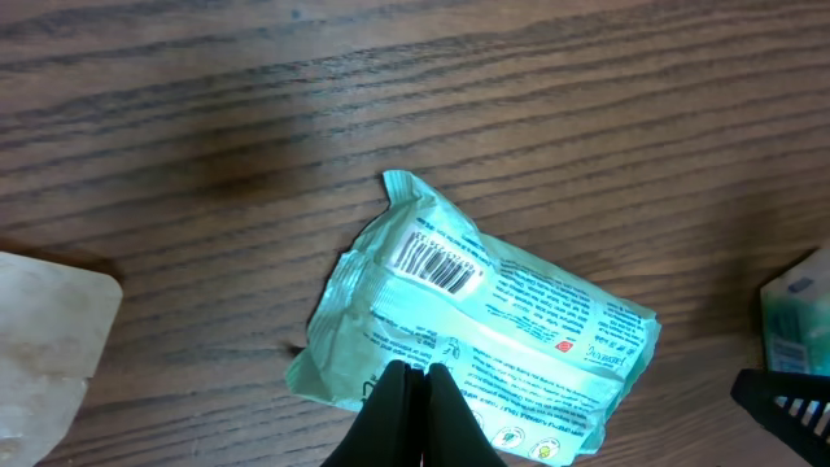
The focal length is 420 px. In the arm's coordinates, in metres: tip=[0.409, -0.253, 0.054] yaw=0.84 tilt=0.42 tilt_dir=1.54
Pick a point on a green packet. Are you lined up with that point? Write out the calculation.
Green packet: at (445, 297)
Going straight down, the gripper lands at: (370, 317)
Error right in the picture ≈ 0.024 m
Error up in the picture ≈ 0.006 m
Picture right, in the arm's axes = (cos(yaw), sin(yaw)) = (cos(0.84), sin(0.84)) = (0.667, 0.745)
Picture up, in the arm's axes = (-sin(yaw), cos(yaw)) = (-0.745, 0.667)
Move = error right × picture right + error up × picture up = 0.024 × (0.667, 0.745) + 0.006 × (-0.745, 0.667) = (0.012, 0.022) m
Target = tip + move = (0.409, -0.253) + (0.012, 0.022) = (0.421, -0.231) m
Distance to move = √(0.012² + 0.022²) = 0.025 m
Lined up (within 0.02 m)? 0.025 ≥ 0.02, so no
